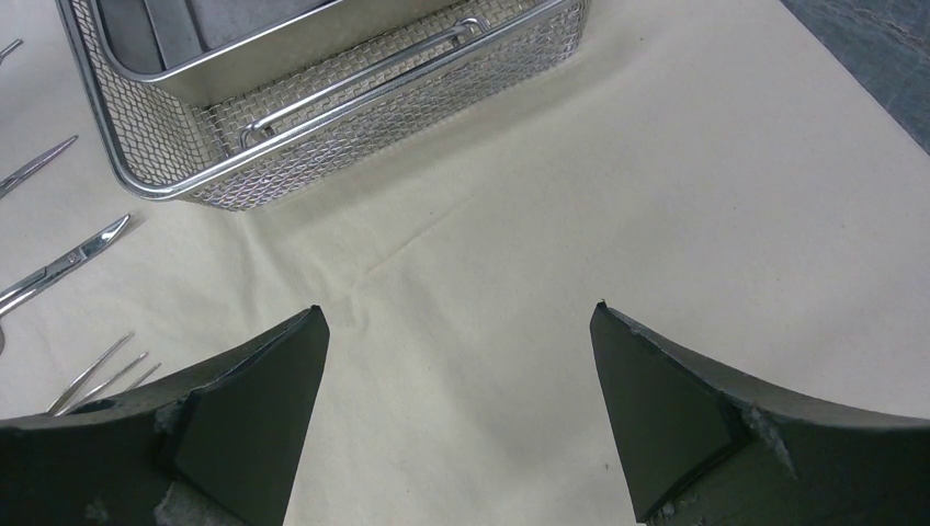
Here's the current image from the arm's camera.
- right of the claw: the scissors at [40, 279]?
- No
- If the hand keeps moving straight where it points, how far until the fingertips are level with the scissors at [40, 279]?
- 9.2 centimeters
